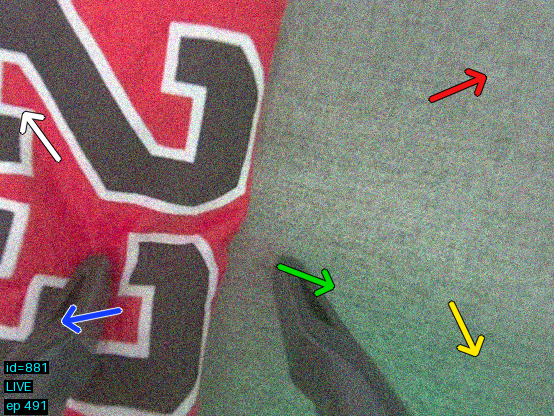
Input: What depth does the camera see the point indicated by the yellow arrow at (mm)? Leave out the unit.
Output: 103
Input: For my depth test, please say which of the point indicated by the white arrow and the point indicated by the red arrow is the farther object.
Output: point indicated by the red arrow
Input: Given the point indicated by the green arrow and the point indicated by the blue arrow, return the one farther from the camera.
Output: point indicated by the green arrow
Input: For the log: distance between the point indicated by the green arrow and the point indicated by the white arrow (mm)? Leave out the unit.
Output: 79
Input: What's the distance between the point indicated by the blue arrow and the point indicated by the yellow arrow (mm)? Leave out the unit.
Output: 88
